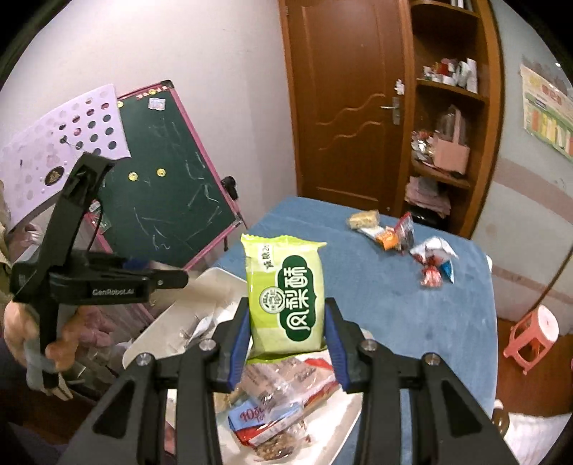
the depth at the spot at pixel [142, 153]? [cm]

57.3

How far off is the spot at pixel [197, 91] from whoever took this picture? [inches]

31.4

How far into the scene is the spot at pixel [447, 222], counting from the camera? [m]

0.997

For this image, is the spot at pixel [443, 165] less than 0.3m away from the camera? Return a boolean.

false

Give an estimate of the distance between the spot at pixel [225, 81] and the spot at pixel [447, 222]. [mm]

1461

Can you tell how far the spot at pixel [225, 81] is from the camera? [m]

0.896

